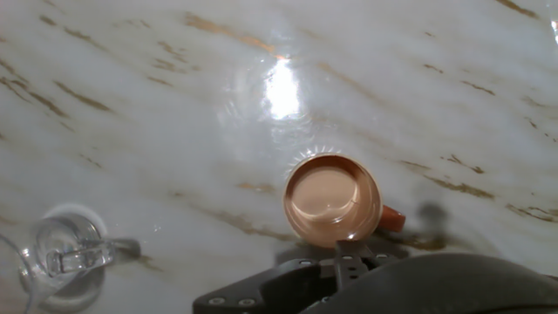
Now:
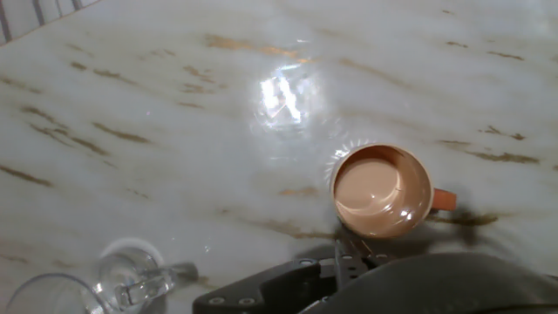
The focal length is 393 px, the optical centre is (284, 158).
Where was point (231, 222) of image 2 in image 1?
[182, 207]
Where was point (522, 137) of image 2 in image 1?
[482, 171]
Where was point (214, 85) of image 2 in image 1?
[188, 66]
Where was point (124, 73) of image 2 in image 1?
[96, 36]
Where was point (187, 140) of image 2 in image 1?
[150, 117]
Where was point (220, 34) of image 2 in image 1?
[202, 14]
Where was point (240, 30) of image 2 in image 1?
[223, 13]
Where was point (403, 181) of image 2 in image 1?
[359, 195]
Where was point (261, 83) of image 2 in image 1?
[236, 72]
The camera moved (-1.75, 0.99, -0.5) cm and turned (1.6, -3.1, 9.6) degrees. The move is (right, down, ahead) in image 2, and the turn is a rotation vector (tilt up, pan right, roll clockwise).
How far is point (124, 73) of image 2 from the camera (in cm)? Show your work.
In image 1: (96, 36)
Lens distortion: small
Corrected for the turn = (96, 36) rotated by (-1.6, 3.1, -9.6) degrees = (107, 81)
Disparity in x = 107 - 124 = -17 px
Pixels from centre = 107 - 284 = -177 px
Depth = (focal length * move right - pixels from centre * move ahead) / disparity = (393 * (-1.75) - (-177) * (-0.5)) / (-17) = (-687.75 - 88.5) / (-17) = -776.25 / (-17) = 45.7 cm
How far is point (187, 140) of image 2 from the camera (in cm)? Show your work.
In image 1: (150, 117)
Lens distortion: small
Corrected for the turn = (150, 117) rotated by (-1.6, 3.1, -9.6) degrees = (170, 149)
Disparity in x = 170 - 187 = -17 px
Pixels from centre = 170 - 284 = -114 px
Depth = (focal length * move right - pixels from centre * move ahead) / disparity = (393 * (-1.75) - (-114) * (-0.5)) / (-17) = (-687.75 - 57) / (-17) = -744.75 / (-17) = 43.8 cm
